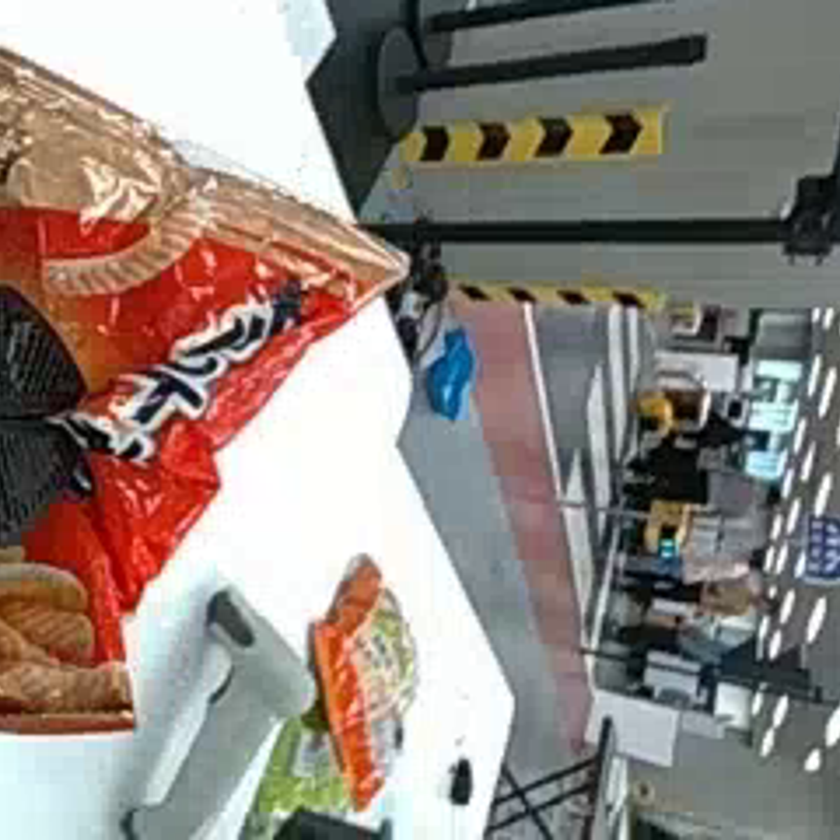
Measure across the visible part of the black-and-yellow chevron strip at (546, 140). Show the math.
Physical size ≈ 76.6 cm
Edge pixels: (403, 152), (661, 131)
Size in pixels = sqrt((661 - 403)^2 + (152 - 131)^2) = 259 px
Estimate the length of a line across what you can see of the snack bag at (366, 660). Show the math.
Physical size ≈ 18.7 cm
Edge pixels: (350, 573), (387, 773)
Size in pixels = sqrt((387 - 350)^2 + (773 - 573)^2) = 203 px
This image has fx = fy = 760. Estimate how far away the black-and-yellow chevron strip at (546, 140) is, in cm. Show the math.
Depth = focal length * physical size / size in pixels = 760 * 76.6 / 259 = 224.8 cm
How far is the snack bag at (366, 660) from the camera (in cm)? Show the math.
Depth = focal length * physical size / size in pixels = 760 * 18.7 / 203 = 70.0 cm
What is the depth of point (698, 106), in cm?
214.5
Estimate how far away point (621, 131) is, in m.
2.15
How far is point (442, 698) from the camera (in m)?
1.15
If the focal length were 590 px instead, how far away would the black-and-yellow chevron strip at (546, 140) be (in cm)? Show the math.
Depth = focal length * physical size / size in pixels = 590 * 76.6 / 259 = 174.5 cm
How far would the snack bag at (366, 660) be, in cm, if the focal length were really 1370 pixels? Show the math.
Depth = focal length * physical size / size in pixels = 1370 * 18.7 / 203 = 126.2 cm
